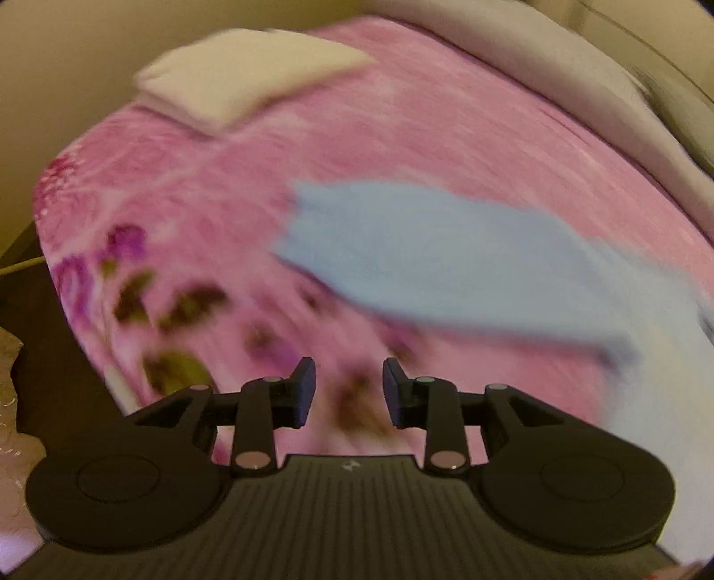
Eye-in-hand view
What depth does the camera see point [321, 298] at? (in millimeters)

About 257mm.

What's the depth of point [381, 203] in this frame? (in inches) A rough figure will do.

About 12in.

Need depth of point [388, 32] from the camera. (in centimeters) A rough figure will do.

About 56cm.

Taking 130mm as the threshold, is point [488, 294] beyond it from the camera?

Yes.

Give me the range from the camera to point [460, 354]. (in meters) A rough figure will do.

About 0.25m.

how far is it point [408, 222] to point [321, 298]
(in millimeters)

About 116mm.

